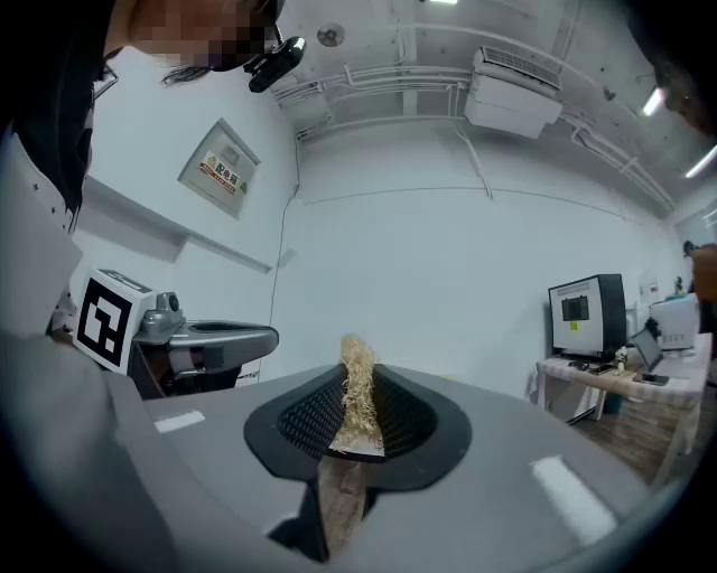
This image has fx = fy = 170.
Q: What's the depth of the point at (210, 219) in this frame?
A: Roughly 75.6 centimeters.
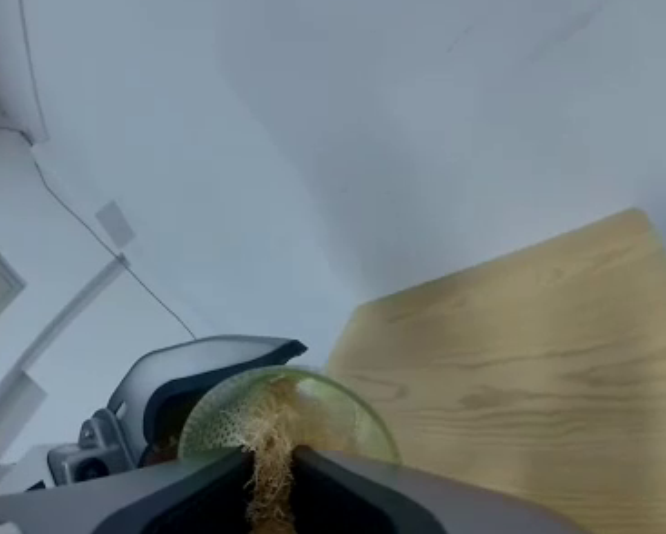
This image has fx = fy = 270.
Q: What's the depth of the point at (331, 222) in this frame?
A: Roughly 56.9 centimeters.
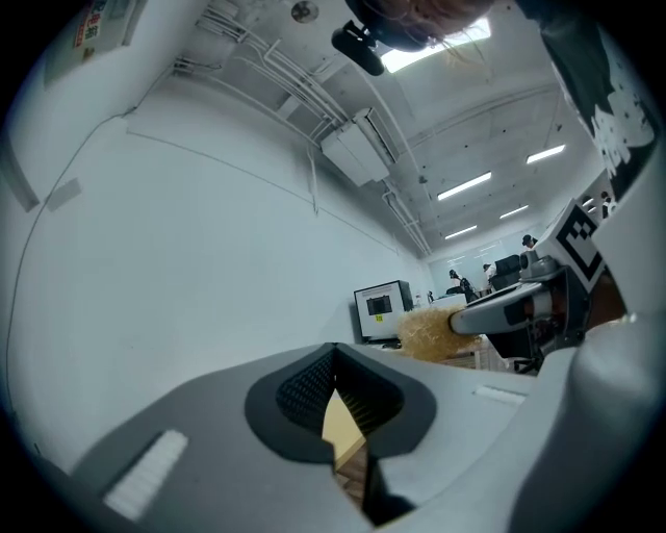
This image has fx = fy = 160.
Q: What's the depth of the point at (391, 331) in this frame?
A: Roughly 110.9 centimeters.
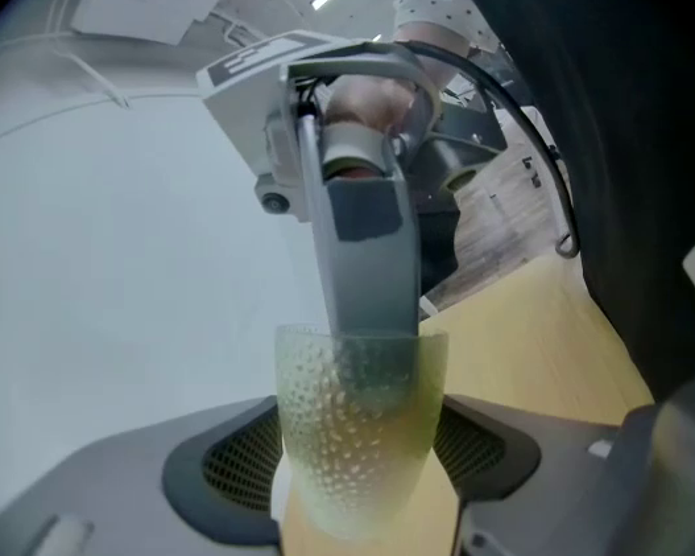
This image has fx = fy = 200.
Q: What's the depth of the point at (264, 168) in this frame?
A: Roughly 10.9 centimeters.
